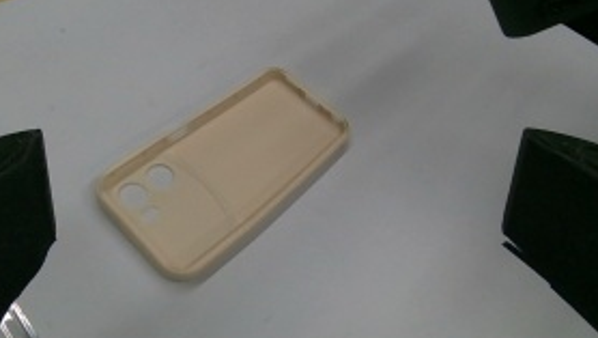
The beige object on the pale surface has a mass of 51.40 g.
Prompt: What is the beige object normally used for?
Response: Protecting a phone

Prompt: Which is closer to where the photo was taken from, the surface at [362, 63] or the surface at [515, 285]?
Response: the surface at [515, 285]

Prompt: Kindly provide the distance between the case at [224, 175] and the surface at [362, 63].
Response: 16.9 centimeters

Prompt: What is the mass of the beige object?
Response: The beige object has a mass of 51.40 g.

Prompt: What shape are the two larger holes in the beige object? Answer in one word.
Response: Round

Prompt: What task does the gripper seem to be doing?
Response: Reaching to pick up a phone case

